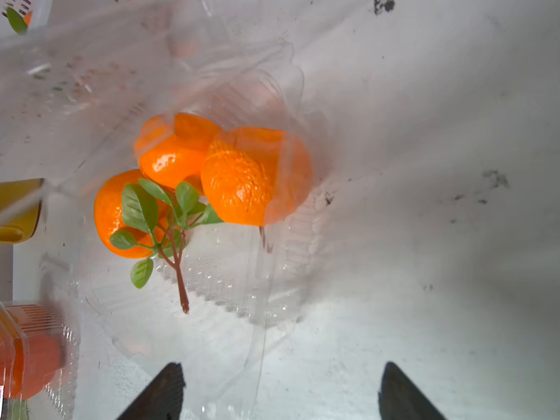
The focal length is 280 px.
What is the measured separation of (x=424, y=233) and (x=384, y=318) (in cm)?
4.4

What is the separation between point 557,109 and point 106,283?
0.395 metres

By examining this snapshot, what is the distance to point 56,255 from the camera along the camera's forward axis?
0.431m

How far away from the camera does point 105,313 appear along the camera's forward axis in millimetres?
318

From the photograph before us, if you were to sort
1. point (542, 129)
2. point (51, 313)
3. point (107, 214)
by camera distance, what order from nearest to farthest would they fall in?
1. point (542, 129)
2. point (107, 214)
3. point (51, 313)

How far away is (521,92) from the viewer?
11.3cm

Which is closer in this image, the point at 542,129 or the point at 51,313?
the point at 542,129

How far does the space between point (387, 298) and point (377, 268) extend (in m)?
0.015

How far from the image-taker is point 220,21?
0.231 m

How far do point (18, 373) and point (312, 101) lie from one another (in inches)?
17.37

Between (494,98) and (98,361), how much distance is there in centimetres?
42.3

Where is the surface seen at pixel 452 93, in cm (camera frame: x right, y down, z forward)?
(7.8, -4.9, 12.7)

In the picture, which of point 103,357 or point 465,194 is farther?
point 103,357

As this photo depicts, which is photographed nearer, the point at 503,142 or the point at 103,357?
the point at 503,142

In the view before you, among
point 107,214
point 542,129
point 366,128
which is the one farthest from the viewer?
point 107,214

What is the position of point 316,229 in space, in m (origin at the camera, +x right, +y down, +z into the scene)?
(0.022, 0.011, 0.163)

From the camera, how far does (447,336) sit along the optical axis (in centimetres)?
12.0

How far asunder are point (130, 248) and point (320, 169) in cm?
14.0

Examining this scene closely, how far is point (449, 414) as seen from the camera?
0.384ft

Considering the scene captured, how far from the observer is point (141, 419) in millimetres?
67

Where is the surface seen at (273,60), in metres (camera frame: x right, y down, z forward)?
(-0.005, -0.095, 0.194)

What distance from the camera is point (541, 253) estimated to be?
105mm

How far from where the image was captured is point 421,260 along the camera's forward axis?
0.129 metres
